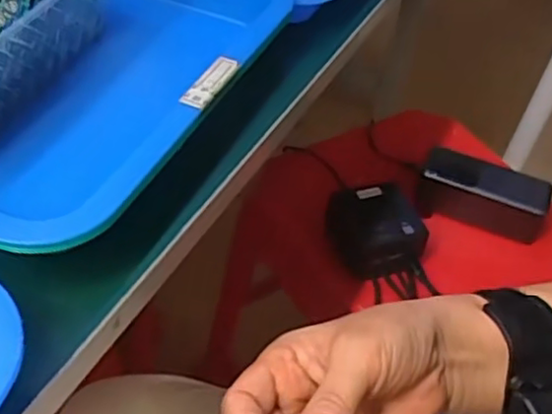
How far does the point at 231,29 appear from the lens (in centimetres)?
44.1

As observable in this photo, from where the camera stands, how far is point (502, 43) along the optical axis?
143.8cm

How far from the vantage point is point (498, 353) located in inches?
13.73

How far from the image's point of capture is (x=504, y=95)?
5.179ft

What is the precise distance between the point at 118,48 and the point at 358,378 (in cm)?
25.7

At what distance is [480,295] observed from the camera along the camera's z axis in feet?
1.226

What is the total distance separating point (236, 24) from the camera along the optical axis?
44.0cm

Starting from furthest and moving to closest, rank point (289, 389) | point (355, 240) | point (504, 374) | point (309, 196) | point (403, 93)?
point (403, 93) → point (309, 196) → point (355, 240) → point (504, 374) → point (289, 389)

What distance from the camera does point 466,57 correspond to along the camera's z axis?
145.1 cm

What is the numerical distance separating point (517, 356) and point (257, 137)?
0.613ft

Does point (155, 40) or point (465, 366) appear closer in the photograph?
point (465, 366)

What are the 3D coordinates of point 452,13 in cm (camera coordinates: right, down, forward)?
(34.6, -37.9, 131.3)

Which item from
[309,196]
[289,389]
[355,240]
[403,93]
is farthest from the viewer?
[403,93]

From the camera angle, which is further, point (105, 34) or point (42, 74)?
point (105, 34)

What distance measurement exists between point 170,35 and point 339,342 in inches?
9.57

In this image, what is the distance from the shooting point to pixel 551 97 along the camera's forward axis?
39.83 inches

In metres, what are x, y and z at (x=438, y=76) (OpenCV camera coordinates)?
(0.360, -0.290, 1.487)

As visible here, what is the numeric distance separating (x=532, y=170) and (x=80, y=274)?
1.376 m

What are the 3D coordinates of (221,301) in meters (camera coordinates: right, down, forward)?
(-0.083, 0.142, 1.011)

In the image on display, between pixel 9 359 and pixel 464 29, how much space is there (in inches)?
50.97

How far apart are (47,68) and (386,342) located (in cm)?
24.0

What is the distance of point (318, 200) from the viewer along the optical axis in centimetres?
71.4

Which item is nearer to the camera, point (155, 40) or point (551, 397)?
point (551, 397)
